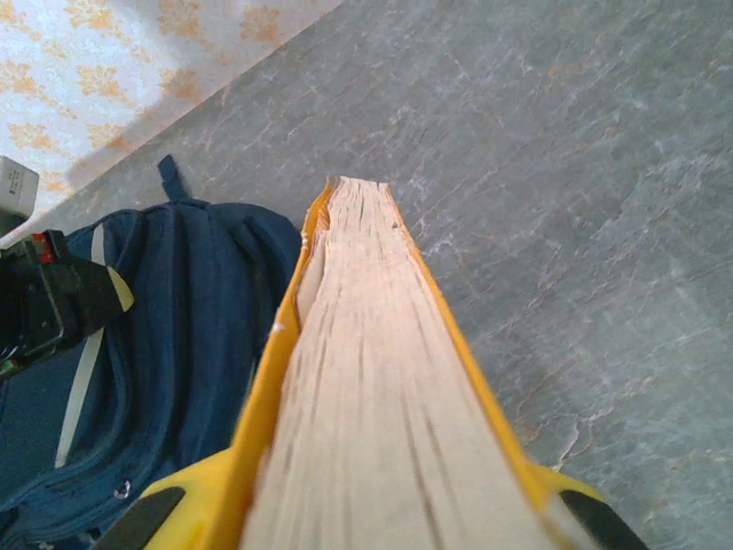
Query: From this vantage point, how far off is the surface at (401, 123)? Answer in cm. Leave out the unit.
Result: 45.1
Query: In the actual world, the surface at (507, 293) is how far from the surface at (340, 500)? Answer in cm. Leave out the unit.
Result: 30.8
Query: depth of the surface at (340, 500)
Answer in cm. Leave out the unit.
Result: 6.1
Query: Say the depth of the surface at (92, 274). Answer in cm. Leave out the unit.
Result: 30.4
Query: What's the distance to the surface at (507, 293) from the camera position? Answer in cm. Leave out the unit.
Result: 34.8
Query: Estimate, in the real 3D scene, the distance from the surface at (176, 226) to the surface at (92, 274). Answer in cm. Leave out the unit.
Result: 8.1
